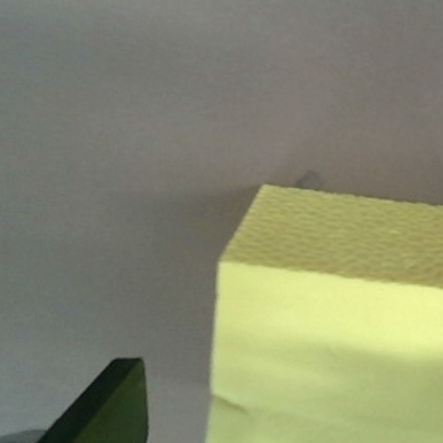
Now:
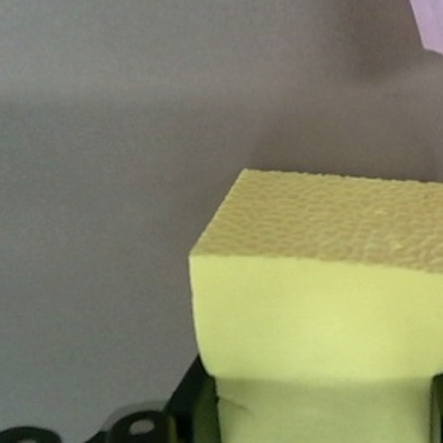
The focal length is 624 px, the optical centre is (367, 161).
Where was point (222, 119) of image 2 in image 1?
out of view
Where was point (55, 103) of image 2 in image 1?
out of view
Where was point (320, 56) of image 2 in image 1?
out of view
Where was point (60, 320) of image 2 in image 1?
hidden
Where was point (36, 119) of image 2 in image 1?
out of view
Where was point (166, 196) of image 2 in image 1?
out of view
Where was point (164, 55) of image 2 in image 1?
out of view
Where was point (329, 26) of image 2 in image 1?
out of view
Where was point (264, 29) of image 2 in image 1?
out of view
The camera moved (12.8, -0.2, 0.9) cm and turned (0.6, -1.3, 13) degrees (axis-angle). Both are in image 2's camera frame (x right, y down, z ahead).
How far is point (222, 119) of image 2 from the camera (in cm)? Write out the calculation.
Same point in image 1: out of view, so can't triangulate
Estimated depth ≈ 18.1 cm
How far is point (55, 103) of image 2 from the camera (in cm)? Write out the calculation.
Same point in image 1: out of view, so can't triangulate
Estimated depth ≈ 17.9 cm
